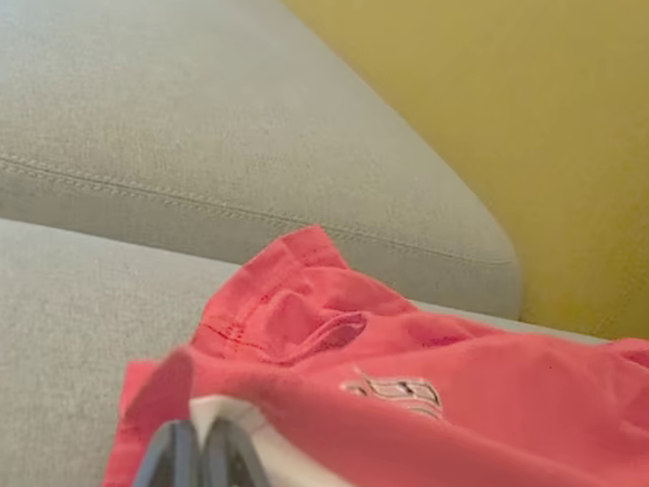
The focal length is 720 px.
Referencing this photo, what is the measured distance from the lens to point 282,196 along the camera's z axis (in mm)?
578

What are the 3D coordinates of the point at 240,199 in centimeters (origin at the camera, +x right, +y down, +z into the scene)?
(-6.4, -3.2, 55.4)

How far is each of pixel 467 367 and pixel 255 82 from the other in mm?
527

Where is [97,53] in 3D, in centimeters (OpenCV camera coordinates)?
(-19.6, -16.4, 63.2)

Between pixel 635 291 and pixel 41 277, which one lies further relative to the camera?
pixel 635 291

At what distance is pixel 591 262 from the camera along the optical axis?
712 mm

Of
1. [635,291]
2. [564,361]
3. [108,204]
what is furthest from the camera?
[635,291]

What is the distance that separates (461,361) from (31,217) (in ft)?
1.106

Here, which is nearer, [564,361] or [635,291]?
[564,361]

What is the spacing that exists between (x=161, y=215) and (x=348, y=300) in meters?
0.262

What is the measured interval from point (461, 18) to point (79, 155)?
2.002 feet

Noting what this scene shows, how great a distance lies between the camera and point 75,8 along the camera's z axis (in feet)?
2.389

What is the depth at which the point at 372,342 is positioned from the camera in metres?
0.260

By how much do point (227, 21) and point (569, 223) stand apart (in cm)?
46.0

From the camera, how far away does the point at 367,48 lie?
1.157m

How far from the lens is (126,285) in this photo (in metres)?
0.312

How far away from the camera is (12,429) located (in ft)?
0.667

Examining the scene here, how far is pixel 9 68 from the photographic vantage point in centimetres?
55.1

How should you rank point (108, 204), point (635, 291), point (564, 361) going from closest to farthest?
point (564, 361)
point (108, 204)
point (635, 291)

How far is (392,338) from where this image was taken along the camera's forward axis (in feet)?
0.866

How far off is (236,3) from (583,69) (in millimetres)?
484

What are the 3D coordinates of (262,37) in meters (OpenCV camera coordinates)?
(-0.078, -0.245, 0.923)

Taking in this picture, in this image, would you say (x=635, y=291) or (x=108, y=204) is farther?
(x=635, y=291)
